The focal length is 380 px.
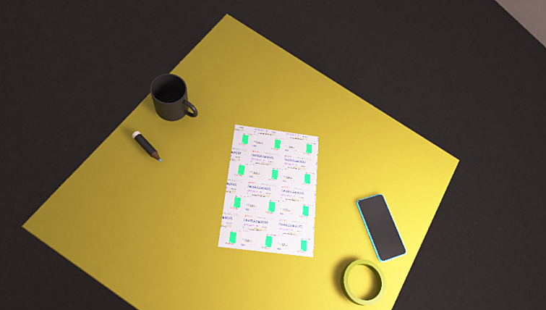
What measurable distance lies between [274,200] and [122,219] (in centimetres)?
33.1

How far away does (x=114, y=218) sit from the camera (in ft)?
2.657

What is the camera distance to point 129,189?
2.749 ft

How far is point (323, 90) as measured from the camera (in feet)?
3.330

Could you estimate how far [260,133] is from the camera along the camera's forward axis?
0.938 metres

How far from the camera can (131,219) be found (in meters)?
0.814

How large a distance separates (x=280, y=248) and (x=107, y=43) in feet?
5.161

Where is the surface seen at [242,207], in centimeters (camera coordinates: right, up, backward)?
(-6.9, -11.9, -86.0)

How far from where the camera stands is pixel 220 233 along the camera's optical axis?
32.68 inches

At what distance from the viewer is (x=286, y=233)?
0.852m

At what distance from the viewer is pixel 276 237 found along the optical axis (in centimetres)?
84.5

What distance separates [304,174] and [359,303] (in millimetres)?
310

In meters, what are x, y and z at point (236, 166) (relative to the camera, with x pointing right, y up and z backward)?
(-0.087, -0.027, -0.896)

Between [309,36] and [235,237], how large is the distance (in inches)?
62.01

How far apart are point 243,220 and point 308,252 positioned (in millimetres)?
161

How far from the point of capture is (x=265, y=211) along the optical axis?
0.865 meters

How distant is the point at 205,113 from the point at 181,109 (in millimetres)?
70

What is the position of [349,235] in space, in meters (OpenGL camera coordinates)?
(0.176, -0.186, -0.872)
